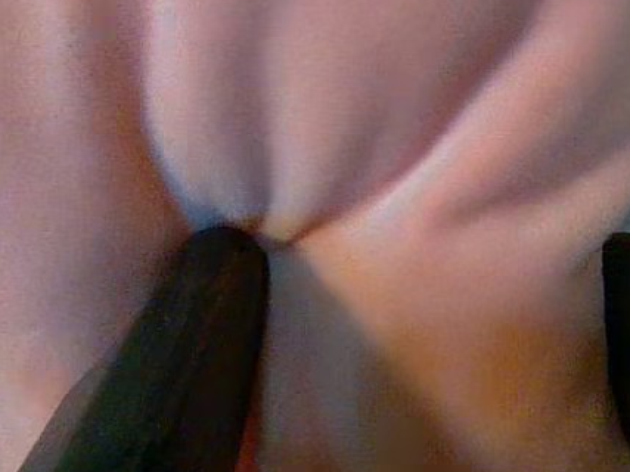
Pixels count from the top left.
Looking at this photo, what's the depth of the point at column 599, row 362? Use cm.
Answer: Roughly 8.6 cm.
Tell me the distance from the viewpoint to the point at column 6, row 36. Use cm.
Answer: Roughly 7.3 cm.
Can you estimate how far the point at column 382, row 409 is from the point at column 226, row 447? Use cm.
Answer: Roughly 2.3 cm.
Please verify whether the lens is less than 5 cm from the point at column 93, row 211. True or false?
Answer: False.
If I'm looking through this camera, how far away is the point at column 108, row 24? Use cm.
Answer: Roughly 7.0 cm.
Is the gap between the camera and the point at column 382, row 409 smaller than 5 cm? True or false?
Answer: False.
What's the 3D distance the point at column 6, row 36 to the point at column 586, row 162? Use cm.
Answer: Roughly 7.5 cm.
Distance of the point at column 226, row 447 from the lens? Use cm.
Answer: Roughly 7.9 cm.
